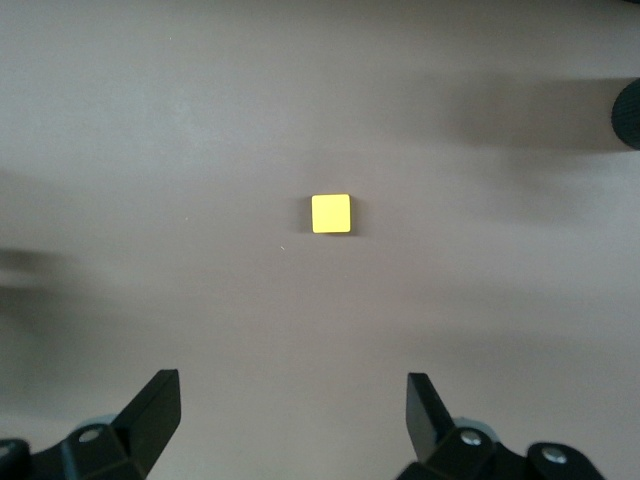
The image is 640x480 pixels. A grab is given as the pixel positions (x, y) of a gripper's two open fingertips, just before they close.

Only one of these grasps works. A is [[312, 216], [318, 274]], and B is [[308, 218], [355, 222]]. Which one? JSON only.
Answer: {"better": "B", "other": "finger_hits_object"}

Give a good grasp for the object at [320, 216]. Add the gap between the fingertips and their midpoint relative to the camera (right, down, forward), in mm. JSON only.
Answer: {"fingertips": [[307, 212], [356, 211]], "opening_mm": 69, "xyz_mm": [13, -41, 540]}

